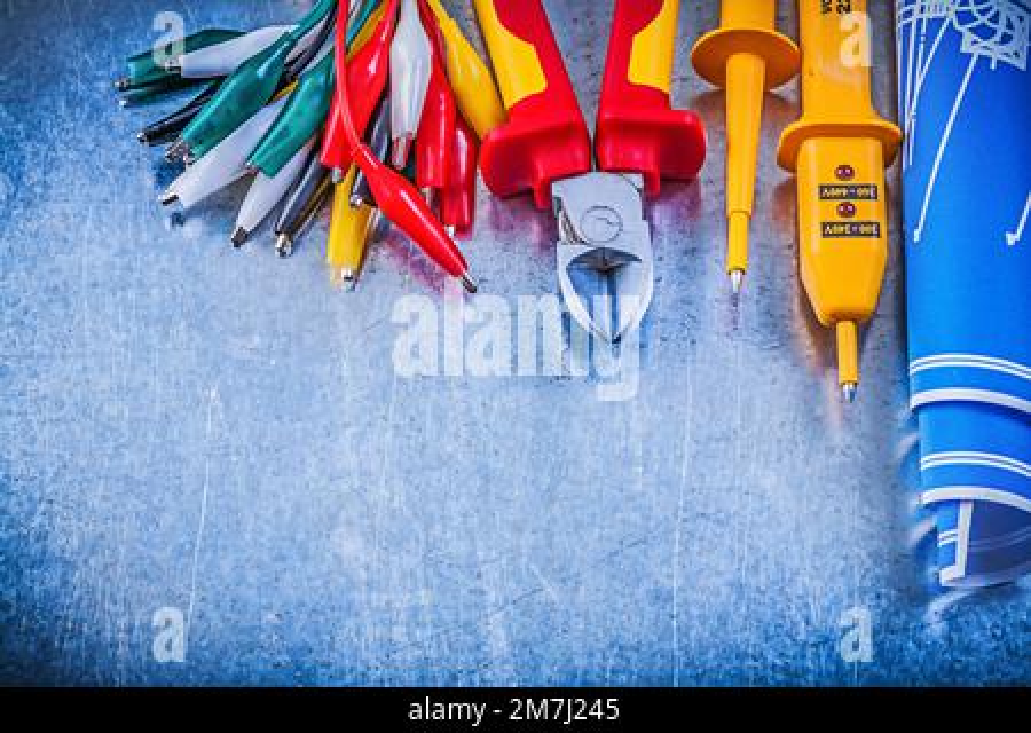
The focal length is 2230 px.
Tell me how wide the pliers jaw is.
Answer: 2.3 centimetres
I'm curious how wide the yellow alligator clip located at (347, 232) is.
Answer: 1.0 centimetres
What's the real length of the black label on tester located at (848, 193), longest dimension?
Answer: 1.4 centimetres
How far does the pliers jaw extend at its longest?
Answer: 4.2 centimetres
Tell me how far into the scene the red alligator clip located at (461, 182) sits, measured from the camera.
Answer: 57.0 centimetres
what depth is the yellow alligator clip located at (347, 232) at
Answer: 56.5 centimetres
